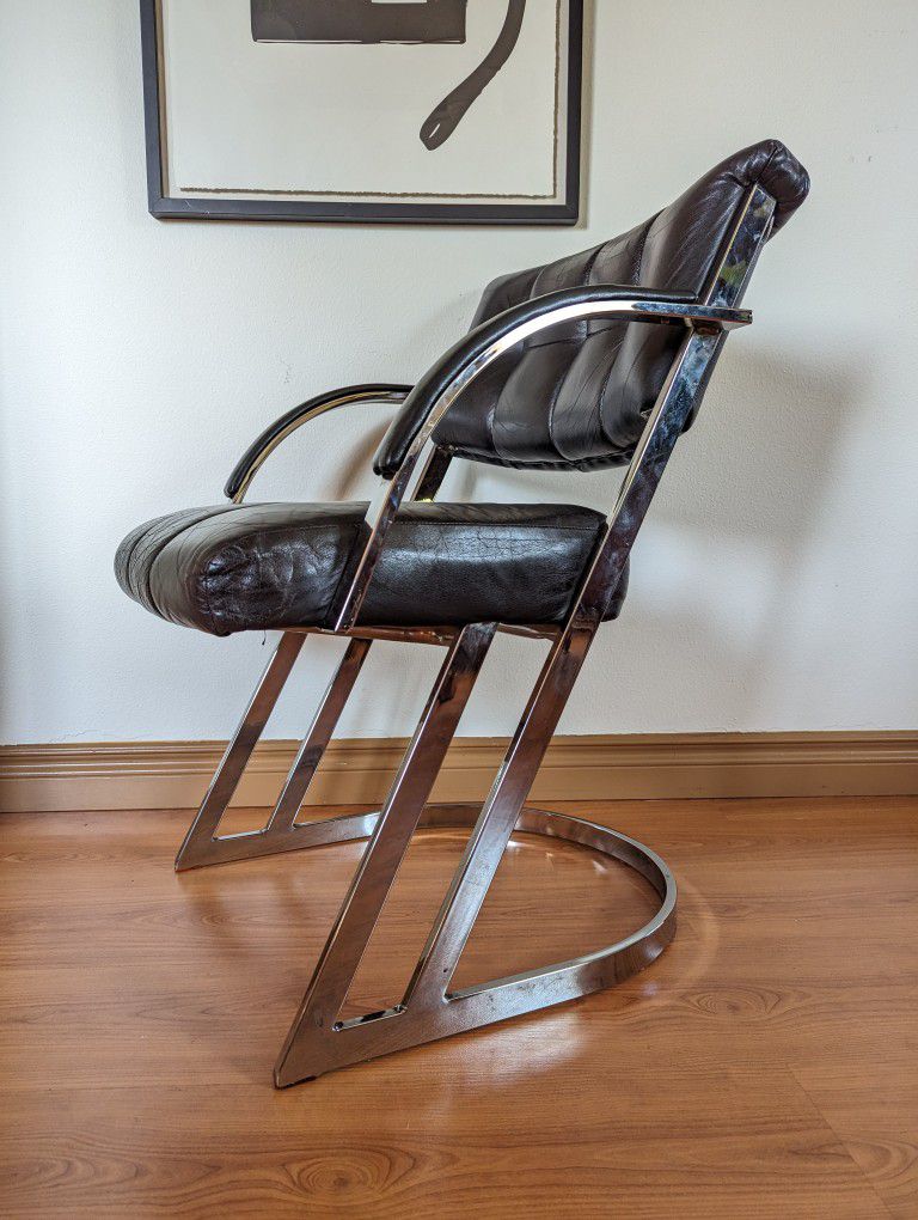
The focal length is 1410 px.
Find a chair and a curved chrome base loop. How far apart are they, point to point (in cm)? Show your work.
Chair: at (475, 580), depth: about 119.3 cm
Curved chrome base loop: at (494, 992), depth: about 121.9 cm
Offset in the image plane: about 35.6 cm
Depth offset = 121.9 - 119.3 = 2.6 cm
Distance = sqrt(offset in the image plane^2 + depth offset^2) = sqrt(35.6^2 + 2.6^2) = 35.7 cm
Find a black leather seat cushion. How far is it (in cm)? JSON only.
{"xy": [319, 550], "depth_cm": 113.3}
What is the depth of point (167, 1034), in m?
1.205
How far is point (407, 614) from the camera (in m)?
1.181
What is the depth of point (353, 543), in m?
1.143
